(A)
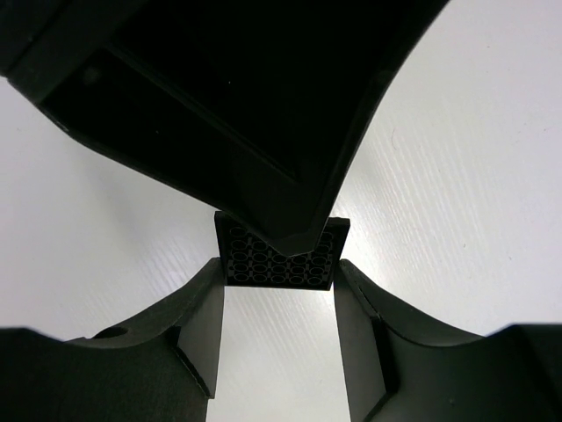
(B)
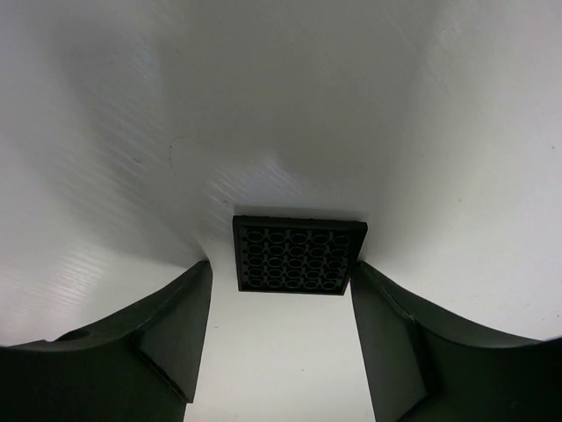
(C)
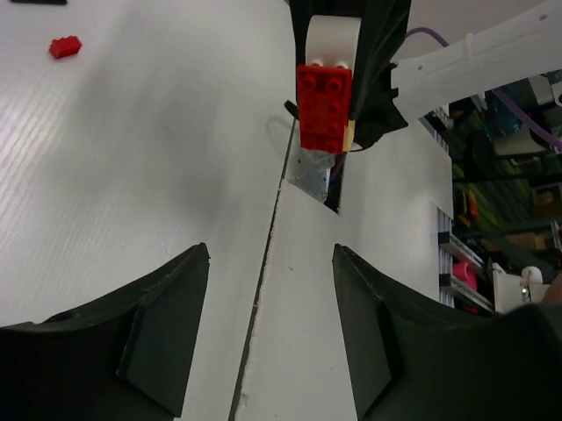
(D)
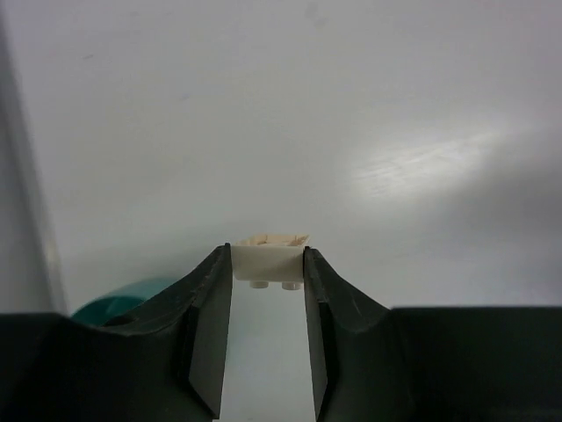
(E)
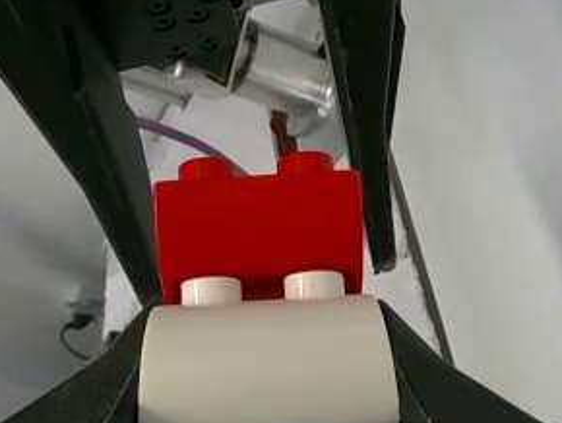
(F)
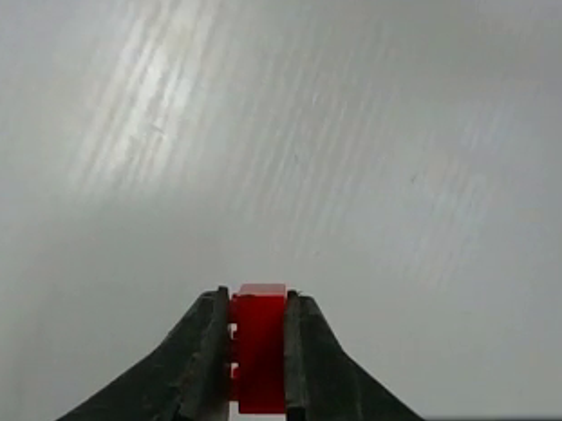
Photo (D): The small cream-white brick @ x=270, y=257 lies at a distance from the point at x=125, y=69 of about 0.348 metres.
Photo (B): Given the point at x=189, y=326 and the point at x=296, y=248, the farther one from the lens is the point at x=296, y=248.
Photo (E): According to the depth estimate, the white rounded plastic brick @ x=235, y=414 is 0.098 metres from the camera.
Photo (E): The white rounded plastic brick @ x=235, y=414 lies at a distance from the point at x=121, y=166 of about 0.102 metres.
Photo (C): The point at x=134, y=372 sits 0.079 metres from the camera.
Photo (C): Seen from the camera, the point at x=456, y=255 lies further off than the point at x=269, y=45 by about 0.324 metres.
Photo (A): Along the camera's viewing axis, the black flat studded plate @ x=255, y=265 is 0.141 metres out.
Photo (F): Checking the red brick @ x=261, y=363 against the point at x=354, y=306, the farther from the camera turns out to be the point at x=354, y=306.
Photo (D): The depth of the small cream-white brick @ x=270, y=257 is 0.143 metres.
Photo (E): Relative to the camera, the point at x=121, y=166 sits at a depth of 0.187 metres.
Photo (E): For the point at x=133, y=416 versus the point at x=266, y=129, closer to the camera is the point at x=133, y=416.
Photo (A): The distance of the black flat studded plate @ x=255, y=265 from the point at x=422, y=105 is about 0.176 metres.
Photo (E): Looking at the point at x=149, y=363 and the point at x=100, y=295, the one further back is the point at x=100, y=295.
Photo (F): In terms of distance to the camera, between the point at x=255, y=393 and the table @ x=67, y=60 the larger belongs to the table @ x=67, y=60.
